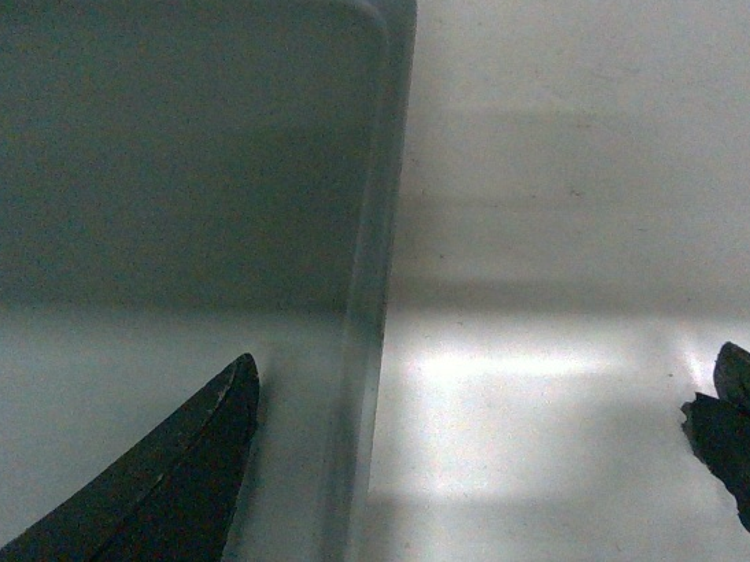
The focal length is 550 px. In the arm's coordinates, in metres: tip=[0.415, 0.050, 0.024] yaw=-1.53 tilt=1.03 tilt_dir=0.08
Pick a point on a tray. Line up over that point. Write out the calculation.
Tray: pixel (195, 85)
Going straight down, the gripper lands at: (475, 372)
Gap right in the image ≈ -0.071 m
Gap up in the image ≈ 0.074 m
Image right, in the arm's axes = (cos(yaw), sin(yaw)) = (cos(-1.53), sin(-1.53)) = (0.041, -0.999)
Image up, in the arm's axes = (-sin(yaw), cos(yaw)) = (0.999, 0.041)
Move = gap right × image right + gap up × image up = -0.071 × (0.041, -0.999) + 0.074 × (0.999, 0.041) = (0.071, 0.074) m
New position = tip + move = (0.415, 0.050) + (0.071, 0.074) = (0.486, 0.124) m
Length of the move = √(0.071² + 0.074²) = 0.103 m
Lined up before the move (within 0.02 m)? 0.103 ≥ 0.02, so no
